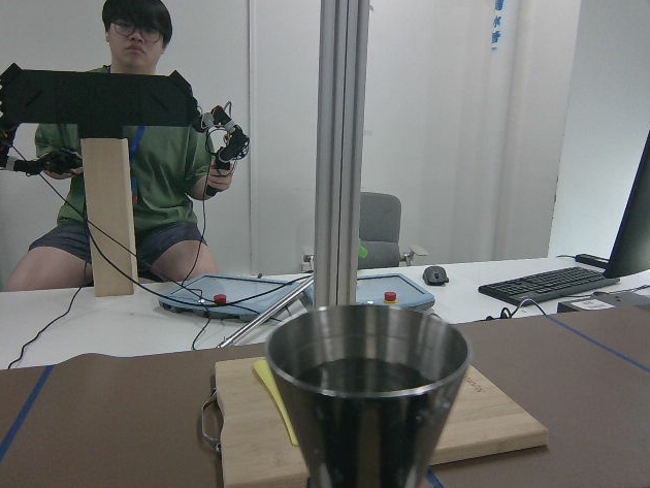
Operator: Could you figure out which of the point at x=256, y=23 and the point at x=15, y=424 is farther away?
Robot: The point at x=256, y=23.
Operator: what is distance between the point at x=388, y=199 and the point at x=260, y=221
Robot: 72.6 cm.
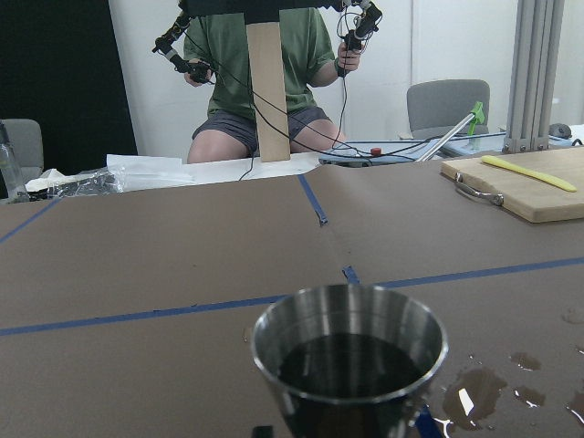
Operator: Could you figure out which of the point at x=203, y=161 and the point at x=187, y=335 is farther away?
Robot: The point at x=203, y=161.
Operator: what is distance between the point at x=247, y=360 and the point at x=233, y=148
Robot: 126.2 cm.
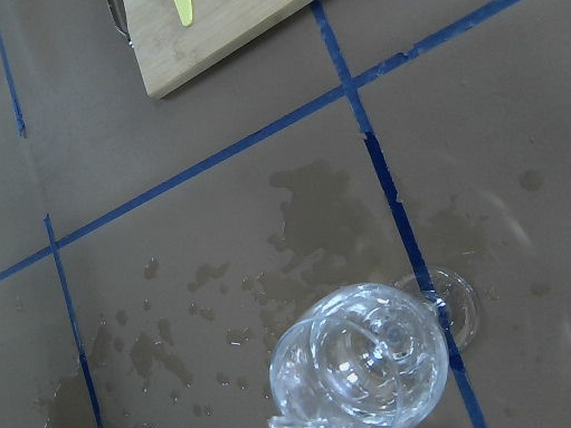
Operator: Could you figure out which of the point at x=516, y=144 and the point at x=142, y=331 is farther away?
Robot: The point at x=142, y=331.
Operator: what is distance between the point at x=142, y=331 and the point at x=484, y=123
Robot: 38.6 cm.
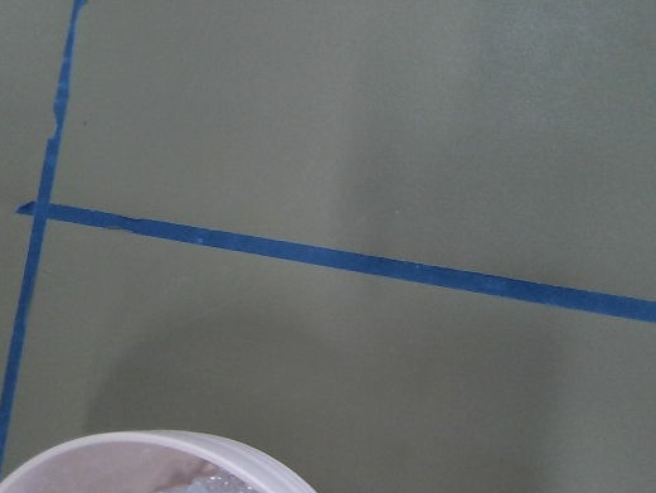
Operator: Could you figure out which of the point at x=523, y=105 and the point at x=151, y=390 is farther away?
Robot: The point at x=151, y=390.
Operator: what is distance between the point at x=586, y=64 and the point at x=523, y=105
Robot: 3.6 cm.
